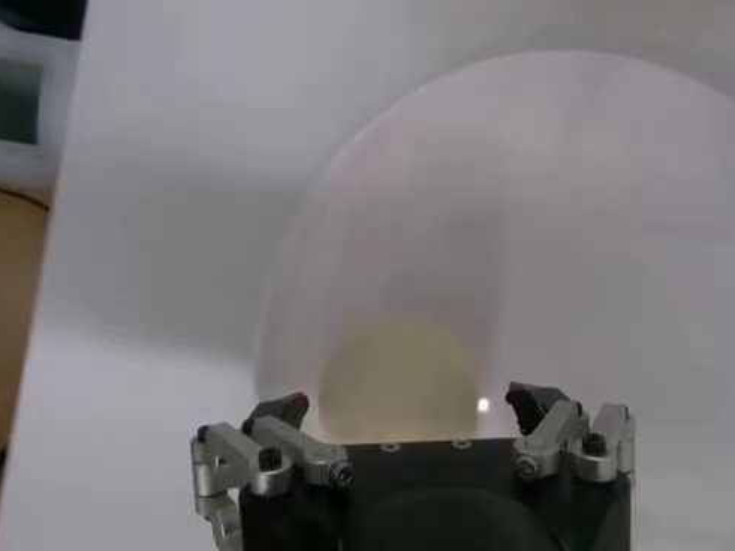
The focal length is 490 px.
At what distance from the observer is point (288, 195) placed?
0.863ft

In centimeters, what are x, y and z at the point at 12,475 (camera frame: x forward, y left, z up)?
(25.5, 18.3, -10.3)

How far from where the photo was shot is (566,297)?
26.5cm

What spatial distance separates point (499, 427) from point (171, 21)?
0.28 meters

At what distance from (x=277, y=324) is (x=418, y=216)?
0.303 ft

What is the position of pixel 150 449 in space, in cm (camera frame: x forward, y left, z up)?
(25.7, 11.3, -9.1)

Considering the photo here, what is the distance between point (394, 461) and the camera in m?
0.15

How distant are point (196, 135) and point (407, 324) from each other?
0.15 meters

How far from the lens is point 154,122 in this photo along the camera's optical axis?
26.1 centimetres

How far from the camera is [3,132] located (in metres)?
0.74

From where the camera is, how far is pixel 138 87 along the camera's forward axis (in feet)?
0.86

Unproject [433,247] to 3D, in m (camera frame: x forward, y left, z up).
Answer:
(0.261, -0.035, 0.015)

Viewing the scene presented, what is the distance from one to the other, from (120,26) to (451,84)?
0.17 metres

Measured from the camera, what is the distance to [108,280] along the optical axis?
0.26 metres

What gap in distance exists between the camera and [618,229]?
0.26 m

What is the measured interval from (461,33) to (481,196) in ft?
0.30

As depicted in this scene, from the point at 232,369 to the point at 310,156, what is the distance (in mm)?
119

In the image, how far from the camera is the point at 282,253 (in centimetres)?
26.1
